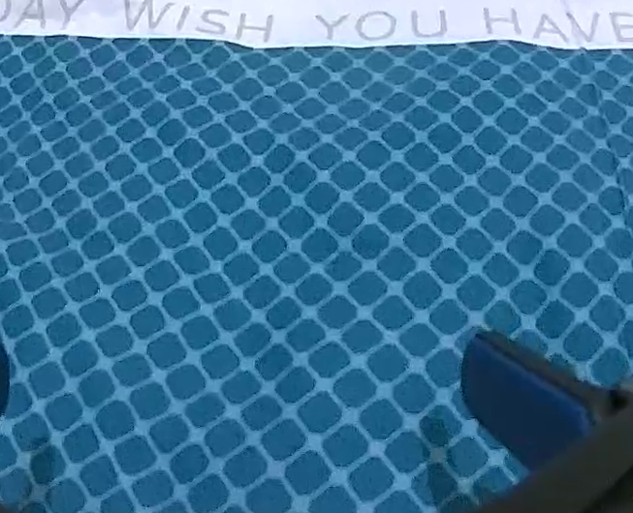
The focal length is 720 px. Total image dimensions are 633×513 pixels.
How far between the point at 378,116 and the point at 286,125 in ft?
0.107

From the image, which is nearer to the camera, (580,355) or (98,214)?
(580,355)

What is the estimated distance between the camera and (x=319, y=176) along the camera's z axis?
0.774 ft

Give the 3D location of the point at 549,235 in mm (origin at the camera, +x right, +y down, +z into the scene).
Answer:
(72, -5, 215)

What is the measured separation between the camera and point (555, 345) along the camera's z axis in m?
0.195

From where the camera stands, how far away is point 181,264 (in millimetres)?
222

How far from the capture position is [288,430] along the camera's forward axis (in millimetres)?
188

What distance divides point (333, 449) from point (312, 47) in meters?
0.159

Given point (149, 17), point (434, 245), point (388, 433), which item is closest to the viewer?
point (388, 433)

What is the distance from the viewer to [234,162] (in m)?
0.243

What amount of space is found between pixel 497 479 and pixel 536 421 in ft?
0.214

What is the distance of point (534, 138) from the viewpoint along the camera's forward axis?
0.774ft

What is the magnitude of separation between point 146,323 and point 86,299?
0.022 meters

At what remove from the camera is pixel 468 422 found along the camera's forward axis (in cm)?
18.6

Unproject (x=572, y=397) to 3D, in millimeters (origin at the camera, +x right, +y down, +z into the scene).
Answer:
(40, 23, 108)

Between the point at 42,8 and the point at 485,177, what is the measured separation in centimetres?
20.1

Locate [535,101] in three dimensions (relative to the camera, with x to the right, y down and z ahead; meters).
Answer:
(0.079, -0.053, 0.245)

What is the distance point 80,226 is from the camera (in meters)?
0.231

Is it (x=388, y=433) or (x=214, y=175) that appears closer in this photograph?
(x=388, y=433)

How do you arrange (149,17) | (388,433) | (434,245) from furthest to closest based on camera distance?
(149,17), (434,245), (388,433)

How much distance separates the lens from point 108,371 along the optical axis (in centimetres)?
20.1

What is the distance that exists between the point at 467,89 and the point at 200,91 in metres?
0.098
